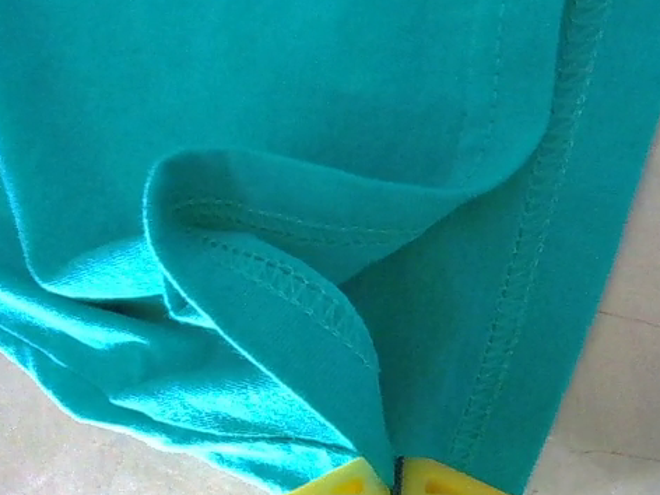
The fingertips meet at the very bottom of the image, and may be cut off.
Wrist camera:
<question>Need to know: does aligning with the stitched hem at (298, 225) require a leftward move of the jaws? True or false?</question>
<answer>True.</answer>
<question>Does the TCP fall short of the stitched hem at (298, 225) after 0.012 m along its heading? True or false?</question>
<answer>True.</answer>
